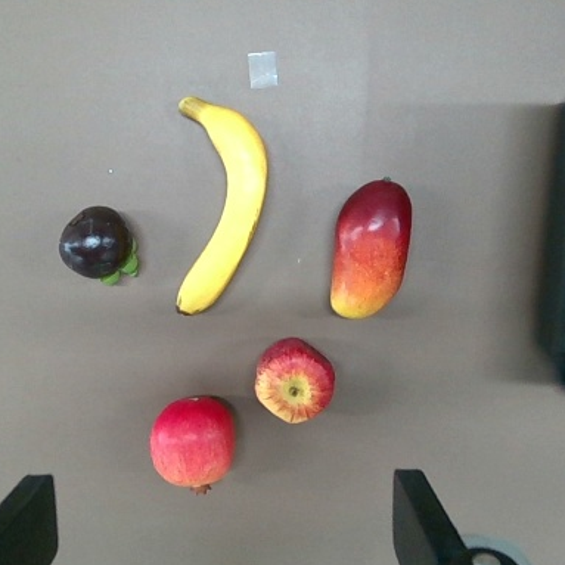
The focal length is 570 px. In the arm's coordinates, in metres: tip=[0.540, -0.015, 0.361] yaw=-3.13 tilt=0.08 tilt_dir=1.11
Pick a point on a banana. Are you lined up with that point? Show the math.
Banana: pixel (238, 143)
Where the gripper would land: (267, 273)
Gap right in the picture: about -0.023 m
Gap up in the picture: about 0.115 m
Picture right, in the arm's axes = (cos(yaw), sin(yaw)) = (cos(-3.13), sin(-3.13)) = (-1.000, -0.012)
Picture up, in the arm's axes = (-sin(yaw), cos(yaw)) = (0.012, -1.000)
Move = gap right * picture right + gap up * picture up = -0.023 * (-1.000, -0.012) + 0.115 * (0.012, -1.000) = (0.024, -0.115) m
Goal = tip + move = (0.540, -0.015) + (0.024, -0.115) = (0.564, -0.130) m
Length of the move = sqrt(0.024^2 + (-0.115)^2) = 0.117 m
Lined up (within 0.02 m)? 0.117 >= 0.02, so no
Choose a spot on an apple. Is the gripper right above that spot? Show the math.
Apple: pixel (294, 387)
Where the gripper would land: (267, 273)
Gap right in the picture: about 0.023 m
Gap up in the picture: about -0.088 m
Picture right, in the arm's axes = (cos(yaw), sin(yaw)) = (cos(-3.13), sin(-3.13)) = (-1.000, -0.012)
Picture up, in the arm's axes = (-sin(yaw), cos(yaw)) = (0.012, -1.000)
Move = gap right * picture right + gap up * picture up = 0.023 * (-1.000, -0.012) + (-0.088) * (0.012, -1.000) = (-0.024, 0.088) m
Goal = tip + move = (0.540, -0.015) + (-0.024, 0.088) = (0.516, 0.073) m
Length of the move = sqrt((-0.024)^2 + 0.088^2) = 0.091 m
Lined up (within 0.02 m)? 0.091 >= 0.02, so no
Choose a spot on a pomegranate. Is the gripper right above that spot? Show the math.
Pomegranate: pixel (192, 440)
Where the gripper would land: (267, 273)
Gap right in the picture: about -0.065 m
Gap up in the picture: about -0.134 m
Picture right, in the arm's axes = (cos(yaw), sin(yaw)) = (cos(-3.13), sin(-3.13)) = (-1.000, -0.012)
Picture up, in the arm's axes = (-sin(yaw), cos(yaw)) = (0.012, -1.000)
Move = gap right * picture right + gap up * picture up = -0.065 * (-1.000, -0.012) + (-0.134) * (0.012, -1.000) = (0.063, 0.135) m
Goal = tip + move = (0.540, -0.015) + (0.063, 0.135) = (0.603, 0.120) m
Length of the move = sqrt(0.063^2 + 0.135^2) = 0.149 m
Lined up (within 0.02 m)? 0.149 >= 0.02, so no
